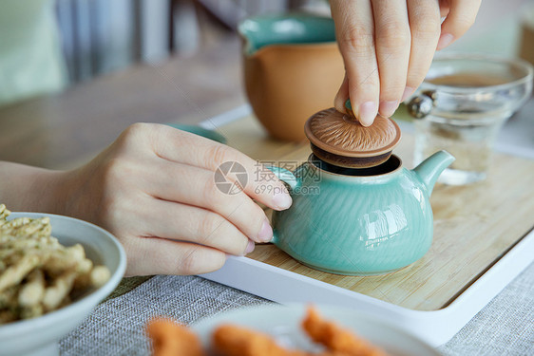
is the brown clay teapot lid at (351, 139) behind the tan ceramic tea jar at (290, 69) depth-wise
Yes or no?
no

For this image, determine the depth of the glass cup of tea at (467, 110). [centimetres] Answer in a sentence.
The camera is separated from the glass cup of tea at (467, 110) by 65.4 centimetres.

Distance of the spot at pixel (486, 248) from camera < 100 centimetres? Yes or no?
yes

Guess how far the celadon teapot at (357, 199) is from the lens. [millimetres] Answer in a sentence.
The camera sees the celadon teapot at (357, 199) at a depth of 522 millimetres.

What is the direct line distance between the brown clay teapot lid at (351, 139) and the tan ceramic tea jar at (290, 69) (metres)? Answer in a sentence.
A string stretched from the brown clay teapot lid at (351, 139) to the tan ceramic tea jar at (290, 69) would measure 0.192 metres.

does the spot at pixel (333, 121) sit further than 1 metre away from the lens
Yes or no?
no

